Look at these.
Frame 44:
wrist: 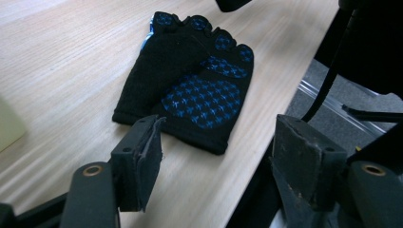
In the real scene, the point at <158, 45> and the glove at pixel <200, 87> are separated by 4.3 centimetres, point to point.
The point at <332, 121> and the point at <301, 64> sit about 109.5 centimetres from each other.
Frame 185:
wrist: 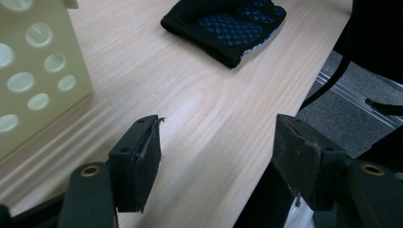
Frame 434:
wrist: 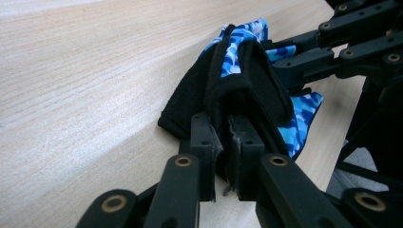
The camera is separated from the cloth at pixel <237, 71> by 8.7 centimetres.
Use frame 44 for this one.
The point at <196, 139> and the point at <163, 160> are 2.2 centimetres apart.
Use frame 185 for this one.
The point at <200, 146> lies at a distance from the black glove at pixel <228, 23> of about 10.9 centimetres.
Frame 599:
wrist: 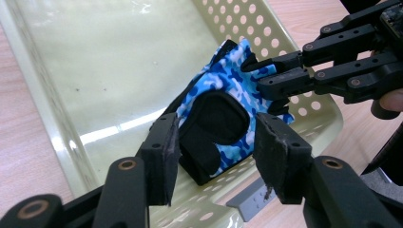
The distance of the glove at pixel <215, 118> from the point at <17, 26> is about 13.7 centimetres.
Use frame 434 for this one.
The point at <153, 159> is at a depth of 10.0 centimetres.
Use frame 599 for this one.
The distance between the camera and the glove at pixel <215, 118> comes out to 17.5 centimetres.
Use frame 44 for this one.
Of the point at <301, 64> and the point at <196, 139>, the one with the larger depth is the point at <301, 64>.
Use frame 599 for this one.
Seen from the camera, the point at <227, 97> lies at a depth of 16.8 centimetres.
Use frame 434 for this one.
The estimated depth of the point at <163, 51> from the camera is 13.2 centimetres.
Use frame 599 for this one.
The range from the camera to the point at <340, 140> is 30.8 centimetres.
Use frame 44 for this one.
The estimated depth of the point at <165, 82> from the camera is 13.0 centimetres.
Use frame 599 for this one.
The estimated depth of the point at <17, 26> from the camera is 10.7 centimetres.
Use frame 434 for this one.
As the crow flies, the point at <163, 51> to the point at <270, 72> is 6.8 centimetres.
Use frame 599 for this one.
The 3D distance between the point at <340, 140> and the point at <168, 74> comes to 27.0 centimetres.
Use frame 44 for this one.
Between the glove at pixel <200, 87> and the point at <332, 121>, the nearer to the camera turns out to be the glove at pixel <200, 87>.
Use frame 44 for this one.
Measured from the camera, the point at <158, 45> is 14.5 centimetres away.
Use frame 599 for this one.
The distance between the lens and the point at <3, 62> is 16.8 centimetres.
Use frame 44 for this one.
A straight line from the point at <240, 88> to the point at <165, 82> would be 5.4 centimetres long.
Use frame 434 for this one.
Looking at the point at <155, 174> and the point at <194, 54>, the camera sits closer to the point at <155, 174>.
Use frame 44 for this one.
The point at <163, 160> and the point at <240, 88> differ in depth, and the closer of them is the point at <163, 160>.
